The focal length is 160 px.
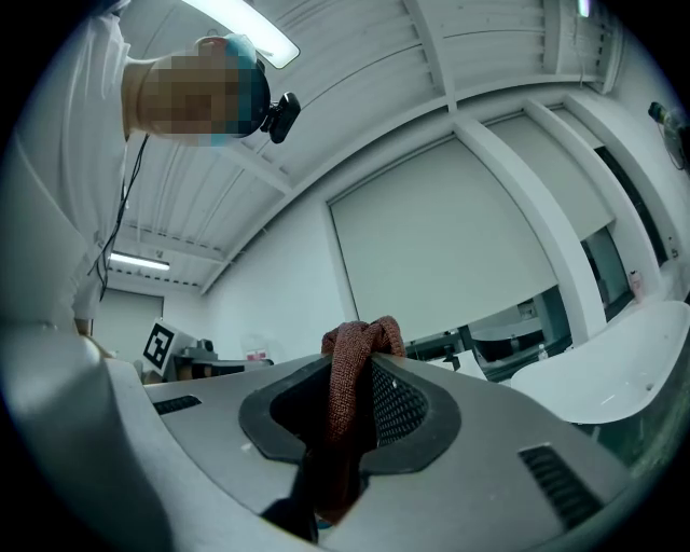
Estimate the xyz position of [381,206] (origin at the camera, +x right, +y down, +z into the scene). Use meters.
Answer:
(0.292, -0.627, 1.437)

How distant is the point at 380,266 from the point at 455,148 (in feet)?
4.547

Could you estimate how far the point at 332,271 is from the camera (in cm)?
135.9

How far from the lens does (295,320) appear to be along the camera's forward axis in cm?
148.2

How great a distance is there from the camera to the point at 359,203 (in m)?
1.562

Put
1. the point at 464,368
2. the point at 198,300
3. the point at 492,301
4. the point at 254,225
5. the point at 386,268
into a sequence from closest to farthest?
the point at 464,368 → the point at 492,301 → the point at 386,268 → the point at 254,225 → the point at 198,300

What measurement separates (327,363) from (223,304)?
11.087ft

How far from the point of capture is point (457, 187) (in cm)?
111.2

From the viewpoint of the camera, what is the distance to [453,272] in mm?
1043

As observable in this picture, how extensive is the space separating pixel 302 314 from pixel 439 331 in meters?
1.151

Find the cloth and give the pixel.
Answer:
(347, 400)

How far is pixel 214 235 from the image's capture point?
6.607 feet

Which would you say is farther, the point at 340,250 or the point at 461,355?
the point at 340,250

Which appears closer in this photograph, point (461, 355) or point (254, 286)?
point (461, 355)

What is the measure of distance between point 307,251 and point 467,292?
4.581 feet

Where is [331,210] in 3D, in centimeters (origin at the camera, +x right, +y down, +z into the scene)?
(-20.3, -70.1, 173.4)

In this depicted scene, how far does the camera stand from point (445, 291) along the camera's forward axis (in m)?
1.048

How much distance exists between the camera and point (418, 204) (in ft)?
4.139
